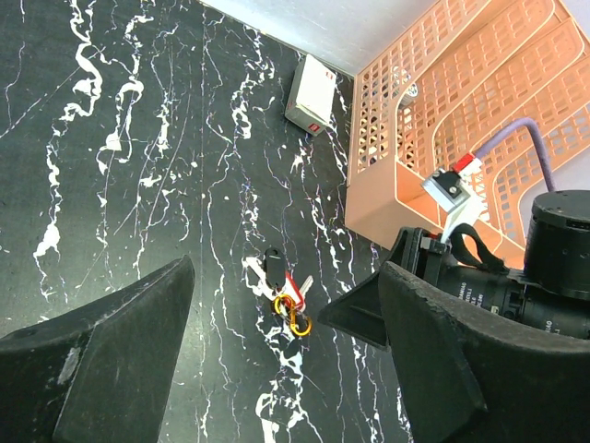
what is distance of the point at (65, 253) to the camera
28.3 centimetres
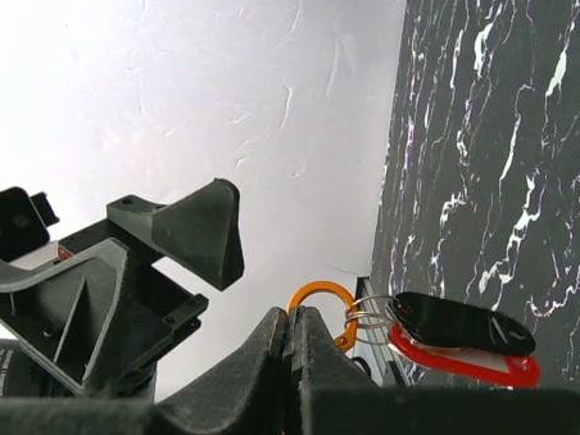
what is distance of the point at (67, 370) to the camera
24.8 centimetres
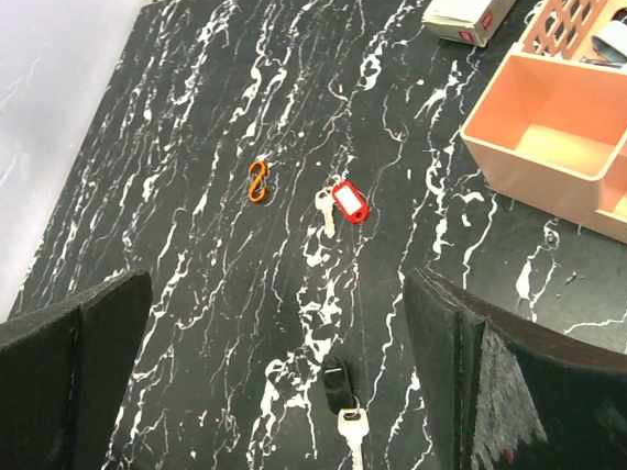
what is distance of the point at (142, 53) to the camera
74.8 centimetres
